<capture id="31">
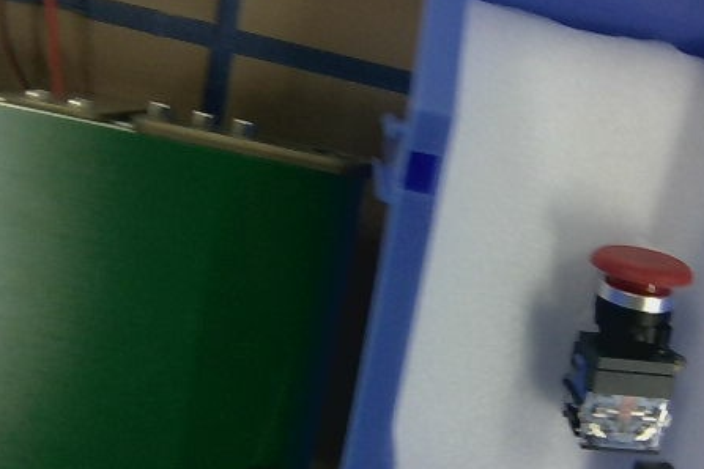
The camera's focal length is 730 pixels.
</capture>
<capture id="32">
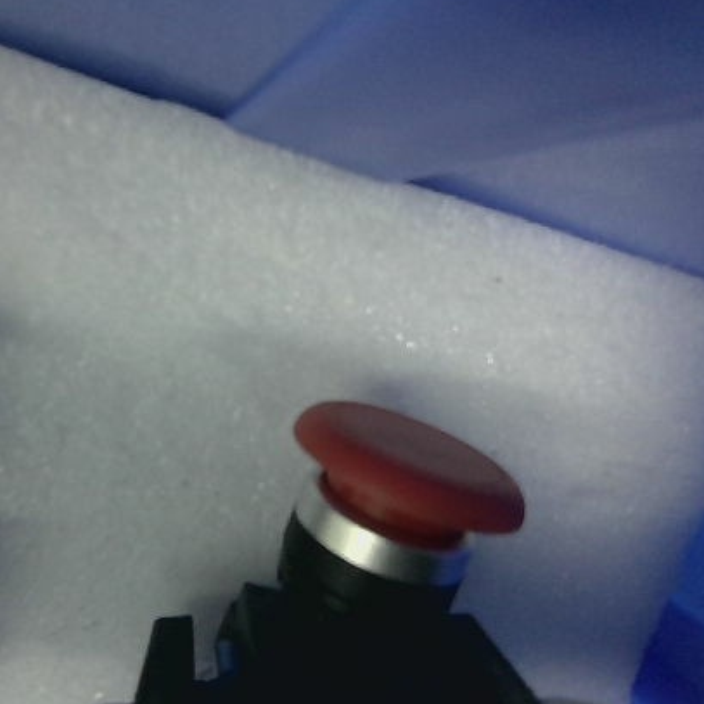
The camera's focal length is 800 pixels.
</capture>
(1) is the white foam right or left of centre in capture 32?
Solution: Left
